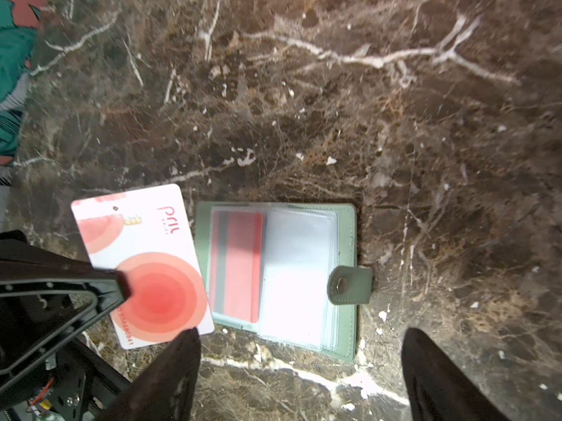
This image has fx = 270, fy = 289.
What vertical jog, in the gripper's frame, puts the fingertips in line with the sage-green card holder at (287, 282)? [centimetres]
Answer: Shift 7.1 centimeters down.
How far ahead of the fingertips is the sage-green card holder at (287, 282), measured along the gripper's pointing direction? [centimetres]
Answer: It's 10.0 centimeters.
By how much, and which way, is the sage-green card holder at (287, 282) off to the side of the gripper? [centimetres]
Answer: That's 0.7 centimeters to the left.
